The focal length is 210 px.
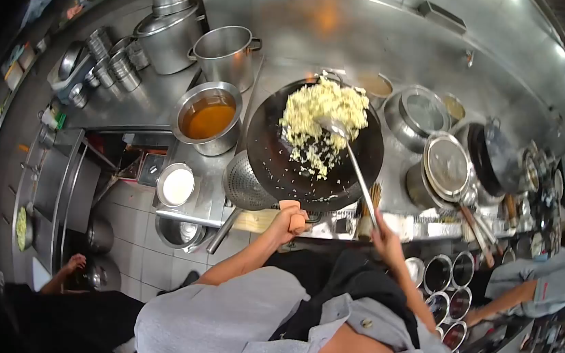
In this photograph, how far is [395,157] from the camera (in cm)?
88.4

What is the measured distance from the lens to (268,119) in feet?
2.285

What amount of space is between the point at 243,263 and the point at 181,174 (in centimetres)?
43.2

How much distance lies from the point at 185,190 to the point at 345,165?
1.893 ft

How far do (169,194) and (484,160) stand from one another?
150.8cm

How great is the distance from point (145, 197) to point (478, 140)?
7.907 ft

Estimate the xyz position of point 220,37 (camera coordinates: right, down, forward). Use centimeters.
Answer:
(-30.7, -64.5, 79.9)

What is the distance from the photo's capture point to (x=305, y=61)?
3.848 ft

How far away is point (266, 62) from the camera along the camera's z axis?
43.58 inches

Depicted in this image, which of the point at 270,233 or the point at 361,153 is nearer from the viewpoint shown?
the point at 270,233

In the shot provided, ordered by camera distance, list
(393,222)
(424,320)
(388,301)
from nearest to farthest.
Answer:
1. (388,301)
2. (424,320)
3. (393,222)

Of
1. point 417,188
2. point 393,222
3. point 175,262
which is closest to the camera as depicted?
point 393,222

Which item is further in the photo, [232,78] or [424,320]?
[232,78]

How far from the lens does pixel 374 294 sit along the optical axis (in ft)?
0.796

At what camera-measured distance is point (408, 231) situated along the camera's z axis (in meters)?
0.661

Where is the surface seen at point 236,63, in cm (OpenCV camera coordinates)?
(-21.2, -49.0, 81.0)

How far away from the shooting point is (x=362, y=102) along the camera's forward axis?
0.608 meters

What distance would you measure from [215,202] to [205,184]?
8.5 cm

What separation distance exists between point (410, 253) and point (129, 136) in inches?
83.33

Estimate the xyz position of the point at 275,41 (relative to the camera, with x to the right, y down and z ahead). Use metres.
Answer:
(-0.057, -0.798, 1.064)

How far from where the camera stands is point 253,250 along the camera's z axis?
48.4 cm

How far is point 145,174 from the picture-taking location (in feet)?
4.099

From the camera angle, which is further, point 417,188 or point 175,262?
point 175,262
